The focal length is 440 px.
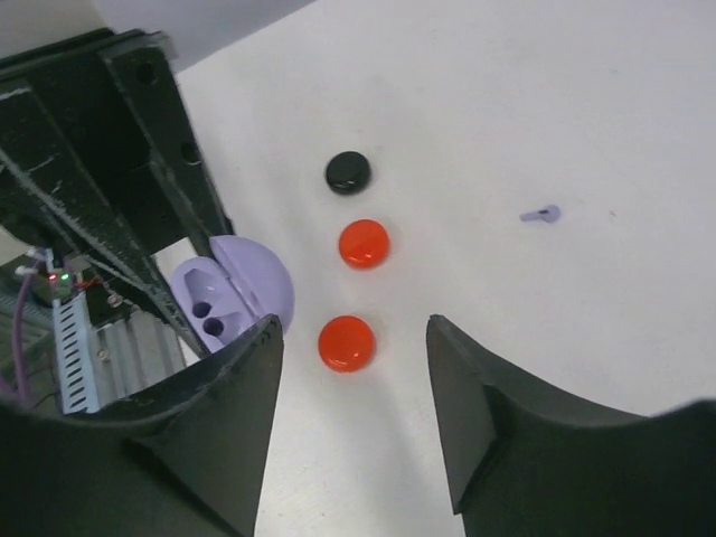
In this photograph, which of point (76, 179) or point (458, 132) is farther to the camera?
point (458, 132)

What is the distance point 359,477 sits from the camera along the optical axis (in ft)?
1.115

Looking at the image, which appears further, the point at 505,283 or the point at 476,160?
the point at 476,160

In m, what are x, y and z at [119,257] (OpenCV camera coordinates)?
(-0.094, -0.005, 0.169)

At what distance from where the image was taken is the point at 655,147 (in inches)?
15.94

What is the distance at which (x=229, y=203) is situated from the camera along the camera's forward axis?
48.3 cm

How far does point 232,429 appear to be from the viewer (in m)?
0.092

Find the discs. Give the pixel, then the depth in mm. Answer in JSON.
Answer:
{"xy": [364, 243], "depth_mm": 406}

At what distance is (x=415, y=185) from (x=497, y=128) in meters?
0.106

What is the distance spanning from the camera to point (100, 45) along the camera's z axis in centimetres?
16.3

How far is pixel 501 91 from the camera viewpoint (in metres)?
0.470

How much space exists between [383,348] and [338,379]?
47 millimetres

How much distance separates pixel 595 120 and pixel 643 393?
10.45 inches

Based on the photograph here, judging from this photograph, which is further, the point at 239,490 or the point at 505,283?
the point at 505,283

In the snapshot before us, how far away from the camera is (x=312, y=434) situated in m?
0.361

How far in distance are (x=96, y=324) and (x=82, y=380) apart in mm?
57

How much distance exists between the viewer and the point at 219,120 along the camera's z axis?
0.542 m

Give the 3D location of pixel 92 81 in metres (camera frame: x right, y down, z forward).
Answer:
(-0.102, -0.073, 0.164)
